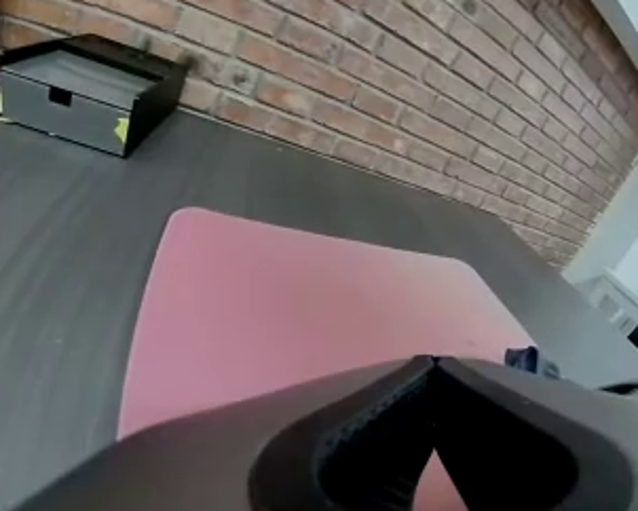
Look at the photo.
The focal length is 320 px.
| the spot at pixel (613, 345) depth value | 44 cm |
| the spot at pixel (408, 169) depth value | 74 cm |
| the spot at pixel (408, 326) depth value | 33 cm |
